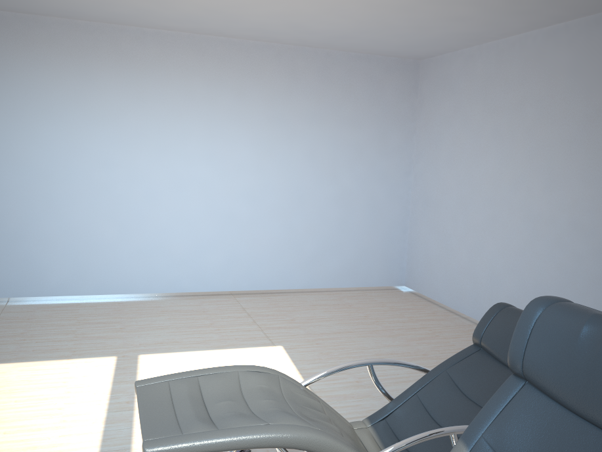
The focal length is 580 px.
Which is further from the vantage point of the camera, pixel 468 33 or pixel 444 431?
pixel 468 33

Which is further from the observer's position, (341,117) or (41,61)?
(341,117)

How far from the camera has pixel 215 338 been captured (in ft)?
17.4

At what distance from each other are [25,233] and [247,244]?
2377 mm

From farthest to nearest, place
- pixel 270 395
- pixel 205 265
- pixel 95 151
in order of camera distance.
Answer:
pixel 205 265 > pixel 95 151 > pixel 270 395

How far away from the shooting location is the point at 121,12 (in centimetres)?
557

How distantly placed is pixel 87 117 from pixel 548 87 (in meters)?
4.58

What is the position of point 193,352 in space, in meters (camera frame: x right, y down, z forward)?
(-0.90, 1.06, 4.89)

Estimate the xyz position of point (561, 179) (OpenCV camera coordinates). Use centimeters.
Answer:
(226, -41, 502)

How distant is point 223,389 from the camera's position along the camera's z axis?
96.7 inches

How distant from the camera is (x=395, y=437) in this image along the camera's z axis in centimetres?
277

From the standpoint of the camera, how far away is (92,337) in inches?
203

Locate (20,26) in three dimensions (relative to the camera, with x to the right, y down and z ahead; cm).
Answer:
(-280, -199, 589)

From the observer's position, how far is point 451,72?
6.66 meters

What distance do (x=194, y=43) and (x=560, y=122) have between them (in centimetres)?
386

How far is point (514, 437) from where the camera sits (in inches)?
71.3

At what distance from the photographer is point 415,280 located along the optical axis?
7.38 m

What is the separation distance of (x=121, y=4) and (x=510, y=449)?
195 inches

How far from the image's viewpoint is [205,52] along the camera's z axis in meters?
6.48

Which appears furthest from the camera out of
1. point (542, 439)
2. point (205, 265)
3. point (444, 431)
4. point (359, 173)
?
point (359, 173)

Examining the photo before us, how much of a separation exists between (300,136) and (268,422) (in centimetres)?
513

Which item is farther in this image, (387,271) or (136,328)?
(387,271)

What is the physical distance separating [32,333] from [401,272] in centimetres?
444
